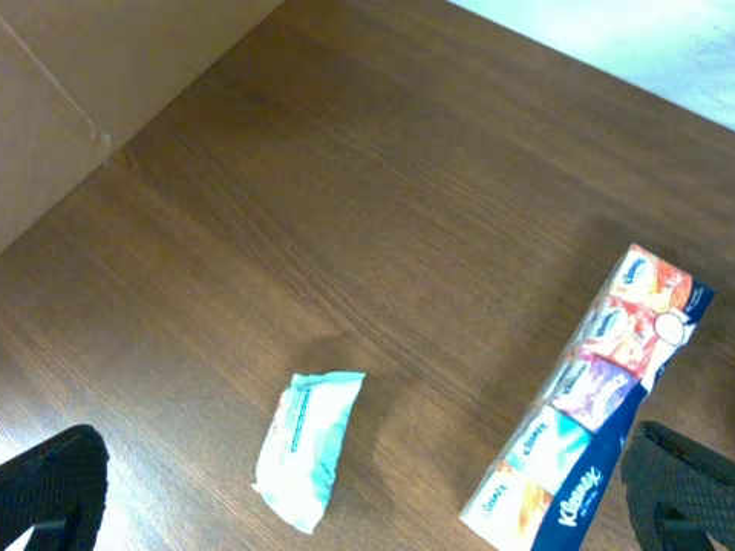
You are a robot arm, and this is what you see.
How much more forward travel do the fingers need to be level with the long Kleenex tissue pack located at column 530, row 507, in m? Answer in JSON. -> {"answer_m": 0.170}
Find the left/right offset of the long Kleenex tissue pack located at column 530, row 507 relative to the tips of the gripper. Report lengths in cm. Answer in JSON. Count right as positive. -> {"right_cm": 10.3}
